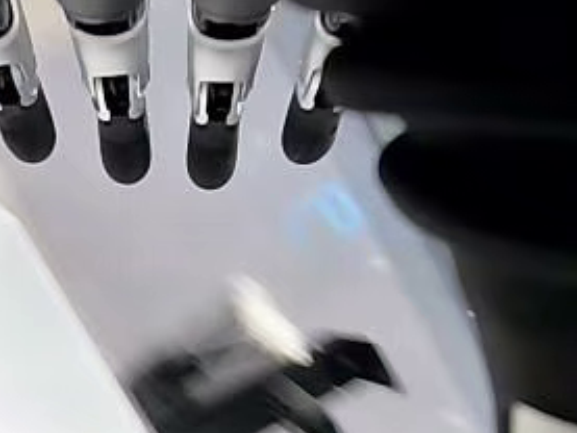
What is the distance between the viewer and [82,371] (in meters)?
0.437

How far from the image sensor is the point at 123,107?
0.150m

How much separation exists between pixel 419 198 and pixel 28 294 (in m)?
0.400

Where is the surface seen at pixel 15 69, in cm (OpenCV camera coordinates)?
(-5.5, -3.0, 12.7)

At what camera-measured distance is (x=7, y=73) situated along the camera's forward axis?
126 mm

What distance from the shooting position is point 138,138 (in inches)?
6.33

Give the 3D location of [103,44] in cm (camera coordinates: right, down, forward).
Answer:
(-3.7, -3.5, 12.9)

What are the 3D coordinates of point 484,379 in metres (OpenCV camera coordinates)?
(0.177, 0.153, 0.637)

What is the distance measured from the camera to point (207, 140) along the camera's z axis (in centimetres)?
16.0

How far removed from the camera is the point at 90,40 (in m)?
0.126

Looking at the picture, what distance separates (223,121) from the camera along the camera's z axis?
15.5cm

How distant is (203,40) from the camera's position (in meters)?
0.128

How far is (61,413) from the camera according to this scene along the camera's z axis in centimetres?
41.8
